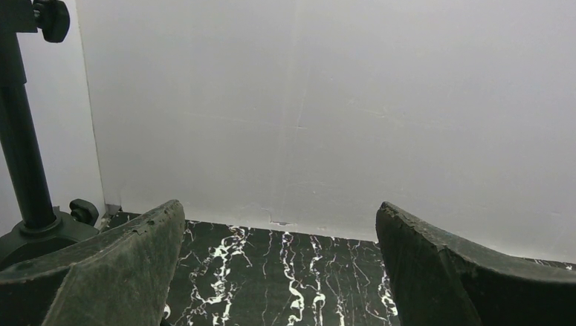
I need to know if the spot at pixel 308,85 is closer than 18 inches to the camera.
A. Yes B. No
B
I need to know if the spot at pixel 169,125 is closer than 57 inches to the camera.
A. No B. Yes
B
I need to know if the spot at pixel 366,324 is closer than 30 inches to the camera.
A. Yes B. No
A
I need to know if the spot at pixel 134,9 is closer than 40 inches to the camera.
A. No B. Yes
B
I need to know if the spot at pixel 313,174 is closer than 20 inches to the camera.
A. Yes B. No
B
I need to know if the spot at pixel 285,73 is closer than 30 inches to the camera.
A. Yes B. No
A
